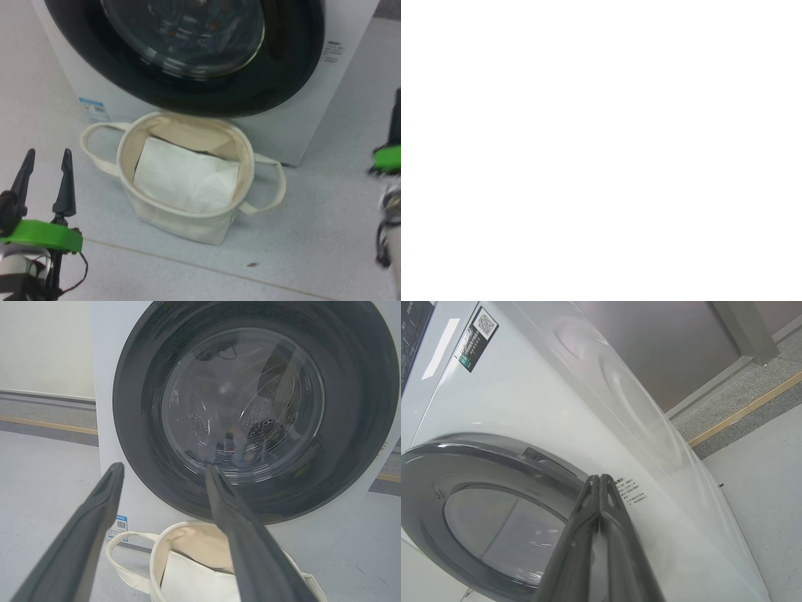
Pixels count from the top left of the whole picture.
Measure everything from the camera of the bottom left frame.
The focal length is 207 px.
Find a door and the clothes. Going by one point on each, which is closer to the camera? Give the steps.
Door: at (357, 405), depth ≈ 33.1 cm
Clothes: at (236, 449), depth ≈ 48.1 cm
Depths: 33.1 < 48.1
Closer to the camera: door
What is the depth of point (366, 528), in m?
0.78
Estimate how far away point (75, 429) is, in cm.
127.3
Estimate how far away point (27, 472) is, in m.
1.02
